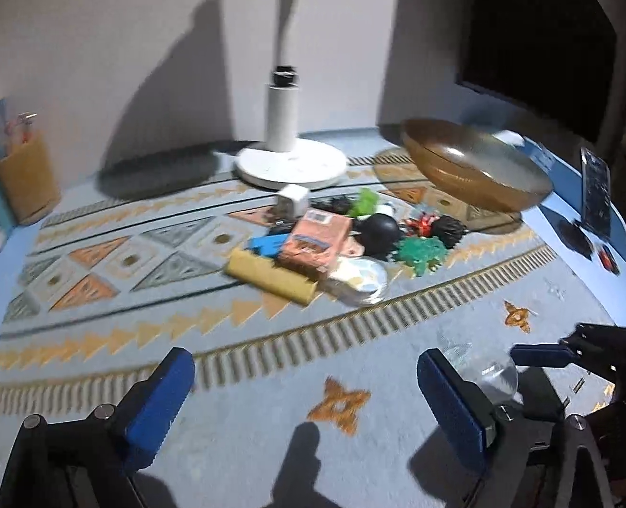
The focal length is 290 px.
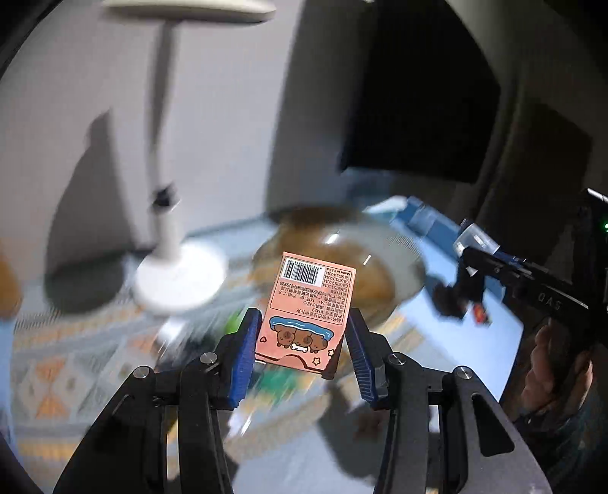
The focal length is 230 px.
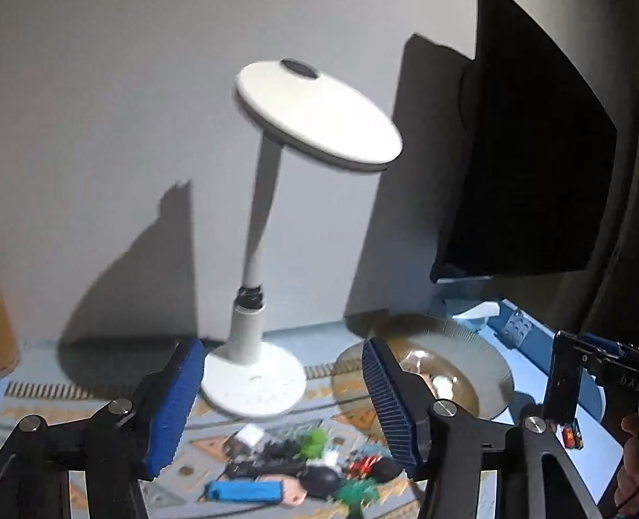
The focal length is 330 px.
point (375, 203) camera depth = 21.2 inches
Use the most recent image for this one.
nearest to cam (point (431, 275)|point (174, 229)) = Point (174, 229)
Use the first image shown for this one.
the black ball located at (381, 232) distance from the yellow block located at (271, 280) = 4.3 inches
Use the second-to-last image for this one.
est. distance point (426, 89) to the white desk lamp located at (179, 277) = 24.1 inches
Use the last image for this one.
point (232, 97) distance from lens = 14.7 inches
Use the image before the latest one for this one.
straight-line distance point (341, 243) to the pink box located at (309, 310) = 15.1 inches
